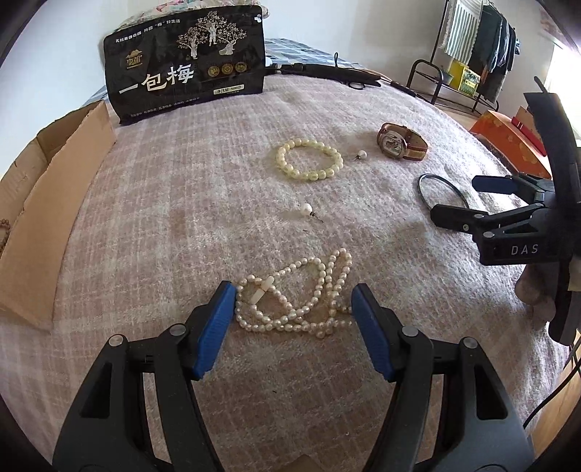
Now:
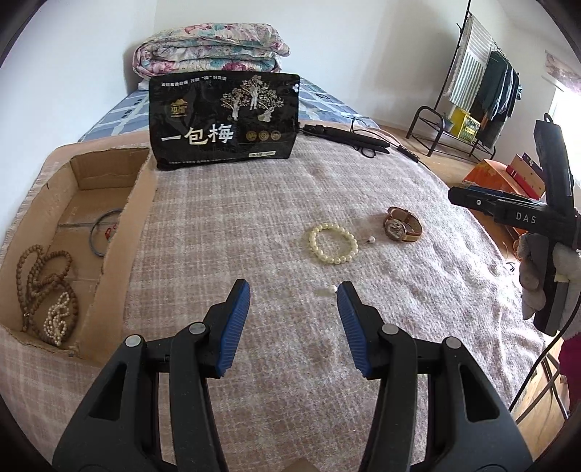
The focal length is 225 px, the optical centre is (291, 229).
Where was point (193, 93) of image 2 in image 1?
[147, 42]
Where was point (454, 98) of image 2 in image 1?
[450, 51]
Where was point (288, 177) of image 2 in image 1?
[256, 105]
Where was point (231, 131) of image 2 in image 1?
[191, 71]
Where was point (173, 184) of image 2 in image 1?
[131, 133]
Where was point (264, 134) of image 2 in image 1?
[228, 68]
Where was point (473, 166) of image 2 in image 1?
[477, 119]
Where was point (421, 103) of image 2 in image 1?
[416, 57]
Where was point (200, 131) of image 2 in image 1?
[157, 76]
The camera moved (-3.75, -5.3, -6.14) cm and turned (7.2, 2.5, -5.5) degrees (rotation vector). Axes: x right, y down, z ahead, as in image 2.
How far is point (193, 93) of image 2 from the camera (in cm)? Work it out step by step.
Same point in image 1: (147, 42)
Lens distortion: too large to triangulate
Estimated depth ≈ 25.5 cm
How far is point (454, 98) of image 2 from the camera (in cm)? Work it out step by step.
Same point in image 1: (450, 51)
Lens distortion: too large to triangulate
Estimated depth ≈ 128.9 cm
